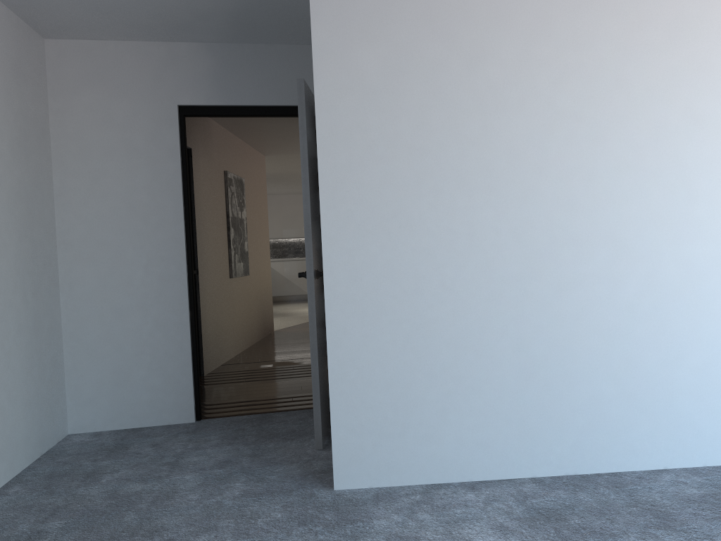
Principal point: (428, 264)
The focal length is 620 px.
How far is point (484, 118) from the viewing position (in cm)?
282

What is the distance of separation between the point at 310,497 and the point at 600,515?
1.24 metres

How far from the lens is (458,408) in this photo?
9.33ft

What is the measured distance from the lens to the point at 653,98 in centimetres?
286

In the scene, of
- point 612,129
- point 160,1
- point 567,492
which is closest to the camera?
point 567,492

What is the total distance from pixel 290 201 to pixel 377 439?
40.5 feet

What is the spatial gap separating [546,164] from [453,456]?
4.62 feet

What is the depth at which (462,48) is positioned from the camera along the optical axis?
2806 millimetres

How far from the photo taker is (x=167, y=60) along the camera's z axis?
4.04m

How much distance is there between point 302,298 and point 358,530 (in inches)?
483

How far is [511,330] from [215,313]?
413cm

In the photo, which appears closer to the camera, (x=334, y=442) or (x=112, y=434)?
(x=334, y=442)

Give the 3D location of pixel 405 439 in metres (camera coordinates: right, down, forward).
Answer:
(-0.10, 0.80, 2.83)

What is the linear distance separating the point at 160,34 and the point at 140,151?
29.3 inches

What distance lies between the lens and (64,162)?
3918 millimetres

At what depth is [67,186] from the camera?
3.93 m

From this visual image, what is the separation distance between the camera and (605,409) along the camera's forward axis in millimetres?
2878

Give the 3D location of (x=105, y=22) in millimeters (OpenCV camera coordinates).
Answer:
(-1914, -1430, 3670)

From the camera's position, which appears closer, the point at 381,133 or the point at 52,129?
the point at 381,133

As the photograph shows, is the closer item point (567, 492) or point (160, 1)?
point (567, 492)

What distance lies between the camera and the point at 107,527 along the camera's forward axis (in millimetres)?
2527

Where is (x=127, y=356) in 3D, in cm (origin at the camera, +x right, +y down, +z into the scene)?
(-195, 59, 401)

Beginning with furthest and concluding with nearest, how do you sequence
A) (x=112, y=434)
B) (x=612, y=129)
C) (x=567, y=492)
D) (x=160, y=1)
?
(x=112, y=434), (x=160, y=1), (x=612, y=129), (x=567, y=492)
